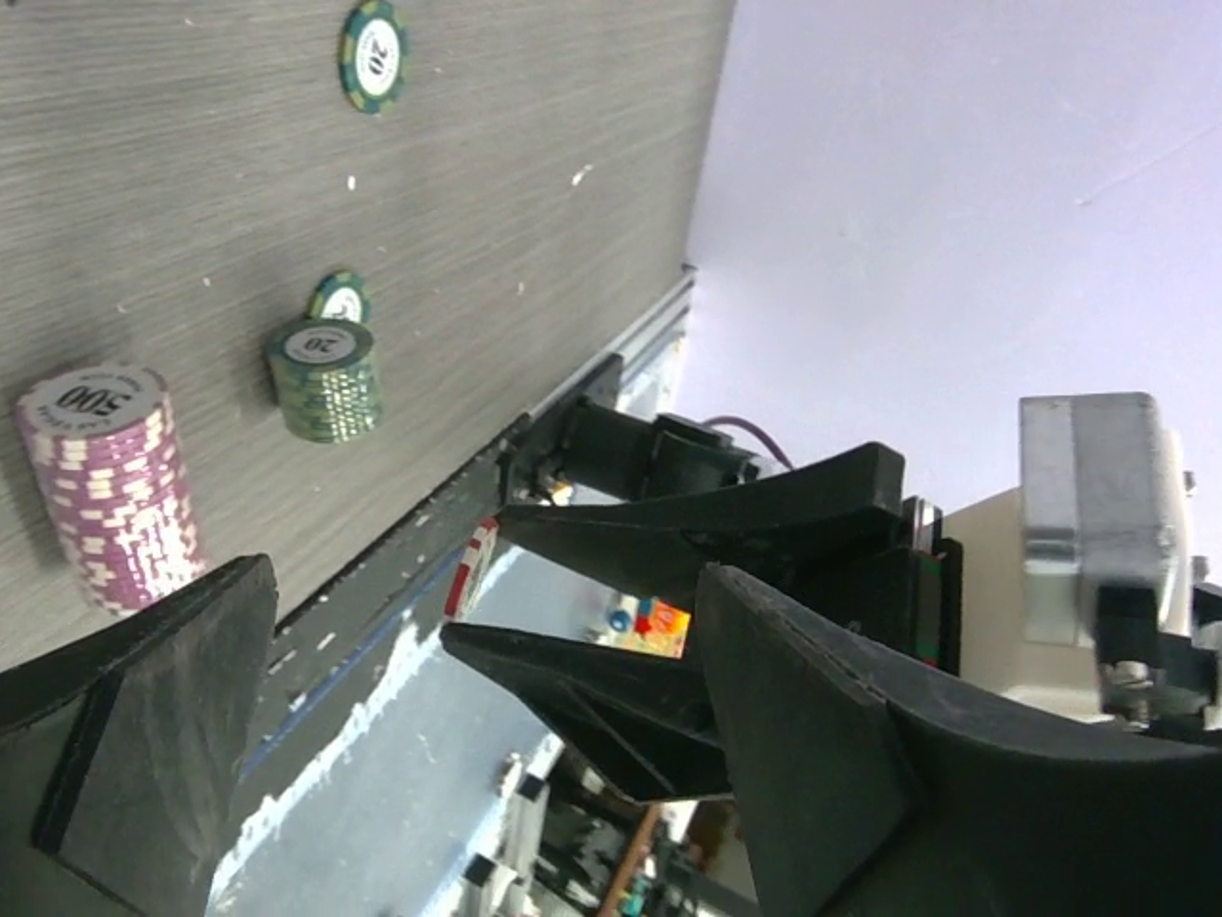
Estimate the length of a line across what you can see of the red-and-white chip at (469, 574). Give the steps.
True span ≈ 3.3 cm
Opposite edges: (454, 620), (489, 519)
Span in pixels = √((489 − 454)² + (620 − 519)²) = 107 px
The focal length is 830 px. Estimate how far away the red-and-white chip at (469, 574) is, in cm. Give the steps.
Distance from the camera = focal length × true span ÷ span in pixels = 830 × 3.3 ÷ 107 = 25.6 cm
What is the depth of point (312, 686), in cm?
43.5
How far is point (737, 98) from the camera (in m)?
0.742
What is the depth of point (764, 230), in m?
0.792
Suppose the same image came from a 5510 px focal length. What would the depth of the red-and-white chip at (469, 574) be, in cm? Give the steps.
Distance from the camera = focal length × true span ÷ span in pixels = 5510 × 3.3 ÷ 107 = 169.9 cm
